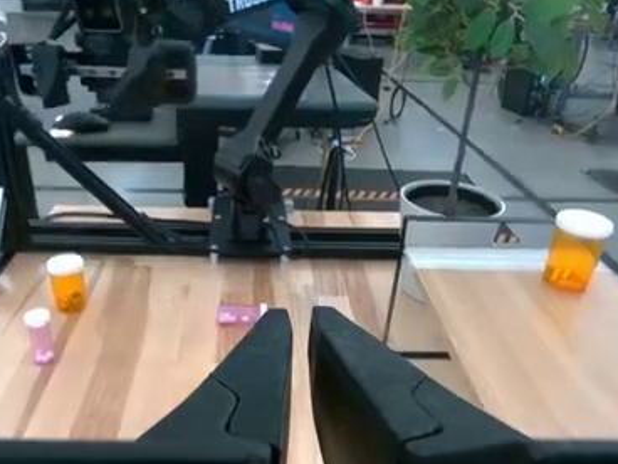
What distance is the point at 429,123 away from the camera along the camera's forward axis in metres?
4.554

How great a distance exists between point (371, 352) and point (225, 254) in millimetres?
742

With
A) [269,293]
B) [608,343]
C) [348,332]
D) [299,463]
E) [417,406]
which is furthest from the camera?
[269,293]

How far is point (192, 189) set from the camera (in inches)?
48.02

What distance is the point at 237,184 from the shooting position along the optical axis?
30.66 inches

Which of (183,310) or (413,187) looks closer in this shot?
(183,310)

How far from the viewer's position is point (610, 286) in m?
0.541

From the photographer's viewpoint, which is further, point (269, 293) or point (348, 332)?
point (269, 293)

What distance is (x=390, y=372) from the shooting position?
78 mm

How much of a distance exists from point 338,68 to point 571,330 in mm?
1183

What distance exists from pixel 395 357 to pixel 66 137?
1.148 m

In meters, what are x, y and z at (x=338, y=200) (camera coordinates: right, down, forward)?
(0.085, -0.095, 1.703)

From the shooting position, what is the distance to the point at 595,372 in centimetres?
42.4

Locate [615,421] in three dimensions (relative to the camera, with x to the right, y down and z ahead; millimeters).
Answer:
(201, 125, 379)

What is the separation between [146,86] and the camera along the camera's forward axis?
1.706 feet

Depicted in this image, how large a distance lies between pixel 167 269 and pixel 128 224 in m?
0.093

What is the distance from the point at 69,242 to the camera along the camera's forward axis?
803mm

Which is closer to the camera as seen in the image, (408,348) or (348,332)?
(348,332)

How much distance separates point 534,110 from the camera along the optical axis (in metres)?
5.005

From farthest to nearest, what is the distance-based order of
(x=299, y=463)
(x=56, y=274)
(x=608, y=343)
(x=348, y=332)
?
(x=56, y=274)
(x=299, y=463)
(x=608, y=343)
(x=348, y=332)

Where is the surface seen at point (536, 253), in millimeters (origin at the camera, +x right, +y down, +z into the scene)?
(232, 22, 587)

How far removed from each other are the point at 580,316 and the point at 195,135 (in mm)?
868

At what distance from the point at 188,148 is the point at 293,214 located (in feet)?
1.104
